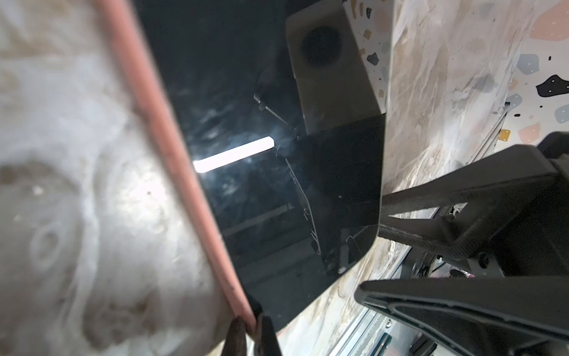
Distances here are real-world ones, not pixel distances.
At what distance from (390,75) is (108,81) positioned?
12.3cm

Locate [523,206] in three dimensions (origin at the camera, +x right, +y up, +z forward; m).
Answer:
(0.107, -0.012, 0.132)

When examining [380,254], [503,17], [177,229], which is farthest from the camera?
[503,17]

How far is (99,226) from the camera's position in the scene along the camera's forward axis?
0.168 ft

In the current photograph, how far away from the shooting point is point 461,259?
0.540 feet

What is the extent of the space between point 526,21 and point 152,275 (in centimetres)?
48.8

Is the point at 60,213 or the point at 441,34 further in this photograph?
the point at 441,34

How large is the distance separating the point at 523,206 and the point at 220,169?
0.139m

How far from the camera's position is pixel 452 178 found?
13.0 cm

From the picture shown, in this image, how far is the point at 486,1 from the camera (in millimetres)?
211

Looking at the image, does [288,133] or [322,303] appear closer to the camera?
[288,133]

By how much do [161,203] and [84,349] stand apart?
3.7 centimetres

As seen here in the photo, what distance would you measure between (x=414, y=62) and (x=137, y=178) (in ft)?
0.492

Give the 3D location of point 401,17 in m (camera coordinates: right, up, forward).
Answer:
(0.051, 0.066, 0.124)

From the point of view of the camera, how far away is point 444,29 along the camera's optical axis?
6.60 inches

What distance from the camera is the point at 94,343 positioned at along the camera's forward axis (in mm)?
57

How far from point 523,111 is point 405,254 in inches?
16.49

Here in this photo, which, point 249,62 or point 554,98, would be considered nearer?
point 249,62

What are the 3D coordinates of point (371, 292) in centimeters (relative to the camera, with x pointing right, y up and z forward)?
(3.5, -4.4, 11.0)

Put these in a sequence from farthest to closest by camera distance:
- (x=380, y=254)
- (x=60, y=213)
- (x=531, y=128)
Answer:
1. (x=531, y=128)
2. (x=380, y=254)
3. (x=60, y=213)

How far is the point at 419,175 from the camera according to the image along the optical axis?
0.740 ft

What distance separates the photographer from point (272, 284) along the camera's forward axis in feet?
0.344

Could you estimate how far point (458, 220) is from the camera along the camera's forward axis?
0.152 meters
